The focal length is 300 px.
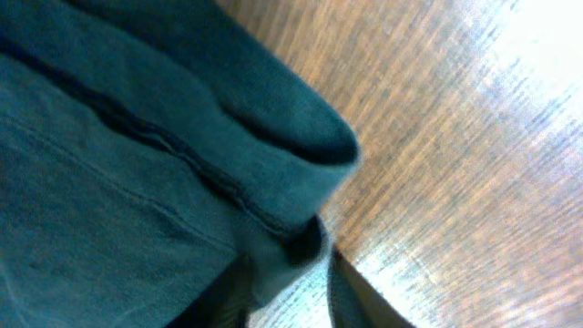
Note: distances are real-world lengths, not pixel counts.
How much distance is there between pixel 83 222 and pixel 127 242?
0.057 feet

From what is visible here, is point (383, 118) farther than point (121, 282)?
No

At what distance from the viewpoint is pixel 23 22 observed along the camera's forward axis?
0.07m

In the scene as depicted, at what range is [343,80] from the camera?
6.6cm

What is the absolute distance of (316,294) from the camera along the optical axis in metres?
0.10

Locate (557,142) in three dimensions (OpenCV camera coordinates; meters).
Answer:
(0.057, -0.004, 0.062)

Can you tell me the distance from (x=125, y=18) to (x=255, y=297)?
91 millimetres

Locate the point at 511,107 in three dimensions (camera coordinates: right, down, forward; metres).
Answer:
(0.046, -0.012, 0.061)

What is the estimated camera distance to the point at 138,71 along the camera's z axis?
2.87 inches

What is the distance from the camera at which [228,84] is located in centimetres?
7.0

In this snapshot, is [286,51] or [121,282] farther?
[121,282]

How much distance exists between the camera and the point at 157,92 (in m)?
0.07

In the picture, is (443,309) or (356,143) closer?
(356,143)

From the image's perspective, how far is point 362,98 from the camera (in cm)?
6.7

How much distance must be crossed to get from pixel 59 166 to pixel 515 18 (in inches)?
4.79

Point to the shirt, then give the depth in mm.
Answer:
(137, 182), 88 mm

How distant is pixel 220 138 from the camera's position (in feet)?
0.25

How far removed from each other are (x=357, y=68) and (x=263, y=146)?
1.13 inches
